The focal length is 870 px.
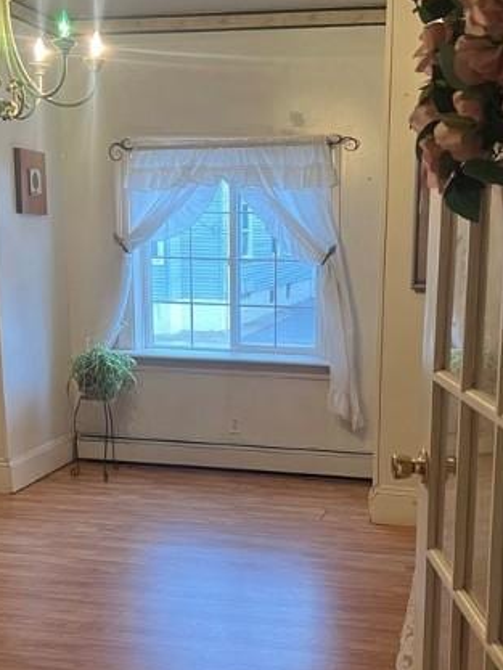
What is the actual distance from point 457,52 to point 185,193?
13.9 ft

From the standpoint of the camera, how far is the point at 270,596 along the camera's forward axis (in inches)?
136

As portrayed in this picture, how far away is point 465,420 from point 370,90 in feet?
12.4

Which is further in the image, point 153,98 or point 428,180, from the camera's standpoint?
point 153,98

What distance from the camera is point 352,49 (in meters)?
4.84

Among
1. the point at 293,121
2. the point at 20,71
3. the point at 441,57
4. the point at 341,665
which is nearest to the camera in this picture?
the point at 441,57

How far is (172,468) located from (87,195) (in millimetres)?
1752

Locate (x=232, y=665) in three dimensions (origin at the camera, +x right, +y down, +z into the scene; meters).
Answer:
(-0.07, 1.13, 2.86)

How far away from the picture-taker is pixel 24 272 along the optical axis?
5.05 m

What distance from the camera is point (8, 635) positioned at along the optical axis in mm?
3144

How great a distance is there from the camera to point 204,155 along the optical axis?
5191 millimetres

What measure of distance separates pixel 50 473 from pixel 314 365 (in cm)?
175

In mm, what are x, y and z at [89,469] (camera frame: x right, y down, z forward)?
(-1020, 853, 5448)

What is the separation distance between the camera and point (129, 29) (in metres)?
5.17

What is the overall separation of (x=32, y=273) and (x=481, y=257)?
4.15 metres

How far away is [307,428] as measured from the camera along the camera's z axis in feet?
17.1

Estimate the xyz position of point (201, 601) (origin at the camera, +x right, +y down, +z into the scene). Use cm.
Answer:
(-20, 108, 343)

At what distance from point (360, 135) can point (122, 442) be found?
238 cm

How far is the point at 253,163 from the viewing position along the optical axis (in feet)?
16.7

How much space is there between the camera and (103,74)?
5312mm

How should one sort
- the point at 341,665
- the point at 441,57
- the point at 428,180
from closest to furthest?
the point at 441,57 < the point at 428,180 < the point at 341,665

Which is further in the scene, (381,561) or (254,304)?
(254,304)
